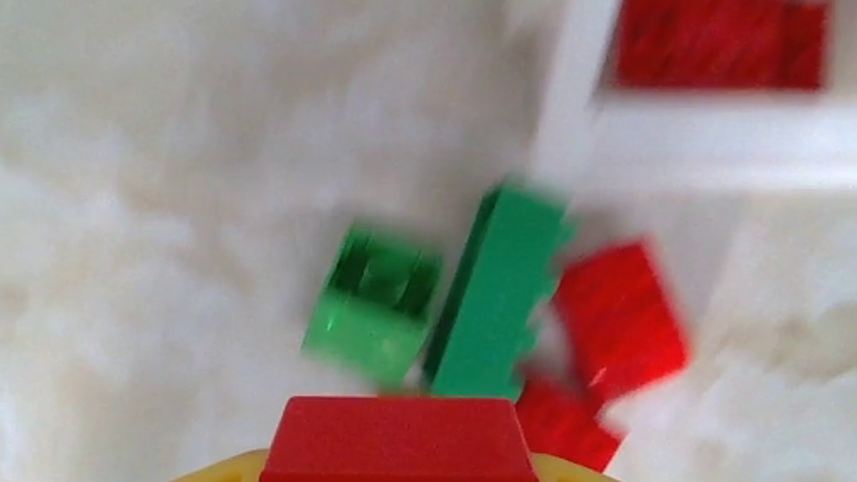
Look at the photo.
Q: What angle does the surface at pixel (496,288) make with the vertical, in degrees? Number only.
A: 89
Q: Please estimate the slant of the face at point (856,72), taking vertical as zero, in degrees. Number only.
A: 3
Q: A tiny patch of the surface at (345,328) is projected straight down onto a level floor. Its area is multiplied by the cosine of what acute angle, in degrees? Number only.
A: 43
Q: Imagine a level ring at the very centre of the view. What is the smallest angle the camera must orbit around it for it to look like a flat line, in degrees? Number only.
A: 84
